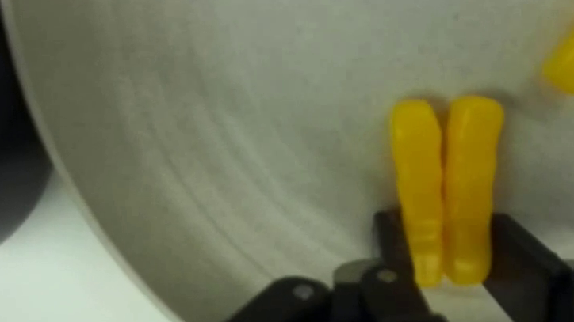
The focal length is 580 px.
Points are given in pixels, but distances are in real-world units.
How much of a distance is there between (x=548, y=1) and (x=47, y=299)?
18.2 cm

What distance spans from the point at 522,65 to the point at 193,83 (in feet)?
0.30

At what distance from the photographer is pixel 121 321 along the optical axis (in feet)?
0.65

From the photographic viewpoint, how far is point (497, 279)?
6.04 inches

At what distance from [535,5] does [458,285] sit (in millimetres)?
79

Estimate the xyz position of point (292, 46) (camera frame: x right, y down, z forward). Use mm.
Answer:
(2, -33, 167)

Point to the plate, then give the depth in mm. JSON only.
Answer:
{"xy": [270, 32], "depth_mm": 167}

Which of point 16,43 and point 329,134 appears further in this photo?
point 329,134

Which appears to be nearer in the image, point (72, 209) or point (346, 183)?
point (346, 183)

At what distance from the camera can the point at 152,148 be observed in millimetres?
172

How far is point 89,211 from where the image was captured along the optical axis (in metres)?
0.15

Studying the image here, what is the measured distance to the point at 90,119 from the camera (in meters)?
0.16

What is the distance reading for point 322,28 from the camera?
16.4cm

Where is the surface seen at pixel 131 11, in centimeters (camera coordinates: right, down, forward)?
(-4.3, -4.2, 16.8)

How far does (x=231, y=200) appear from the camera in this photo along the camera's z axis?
17.5 centimetres

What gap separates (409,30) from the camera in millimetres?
160

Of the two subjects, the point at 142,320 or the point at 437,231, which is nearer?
the point at 437,231

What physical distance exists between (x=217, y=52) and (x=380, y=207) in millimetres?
66
